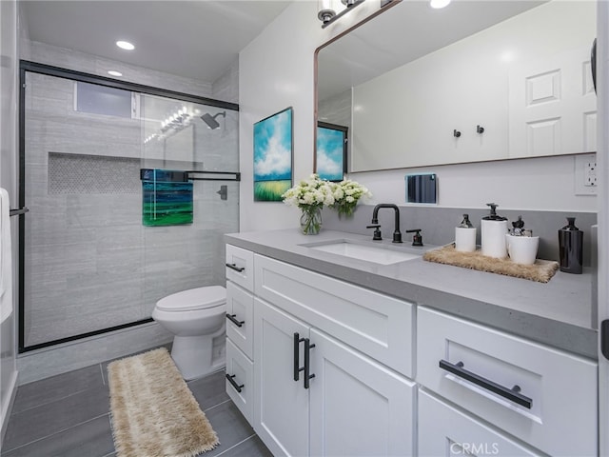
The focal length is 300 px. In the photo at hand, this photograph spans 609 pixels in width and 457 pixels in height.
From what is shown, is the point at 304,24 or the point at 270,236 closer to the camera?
the point at 270,236

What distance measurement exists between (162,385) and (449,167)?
2.04 meters

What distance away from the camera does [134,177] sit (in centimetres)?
258

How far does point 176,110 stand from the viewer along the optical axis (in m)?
2.46

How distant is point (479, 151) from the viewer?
3.72 ft

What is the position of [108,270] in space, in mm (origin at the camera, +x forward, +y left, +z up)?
(2393, 1575, -340)

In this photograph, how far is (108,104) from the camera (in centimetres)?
241

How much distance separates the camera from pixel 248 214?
2604 millimetres

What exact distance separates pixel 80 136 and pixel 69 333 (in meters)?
1.51

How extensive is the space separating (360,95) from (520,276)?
1.19 meters

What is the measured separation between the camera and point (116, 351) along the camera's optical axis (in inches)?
89.7

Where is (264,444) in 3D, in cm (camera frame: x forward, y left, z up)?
(142, 19, -103)

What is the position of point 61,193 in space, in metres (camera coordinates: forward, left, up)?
(2.32, 1.89, 0.27)

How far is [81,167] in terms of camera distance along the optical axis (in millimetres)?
2422

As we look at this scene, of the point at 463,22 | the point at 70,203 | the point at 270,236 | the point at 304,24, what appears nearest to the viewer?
the point at 463,22

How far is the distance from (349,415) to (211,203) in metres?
2.19

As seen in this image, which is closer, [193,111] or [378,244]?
[378,244]

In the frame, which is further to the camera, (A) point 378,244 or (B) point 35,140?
(B) point 35,140

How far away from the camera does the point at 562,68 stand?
93cm

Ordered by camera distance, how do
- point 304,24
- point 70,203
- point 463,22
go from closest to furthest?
1. point 463,22
2. point 304,24
3. point 70,203

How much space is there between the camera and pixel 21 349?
194cm

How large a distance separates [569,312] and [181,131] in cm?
268

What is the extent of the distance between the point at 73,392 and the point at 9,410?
0.94 ft
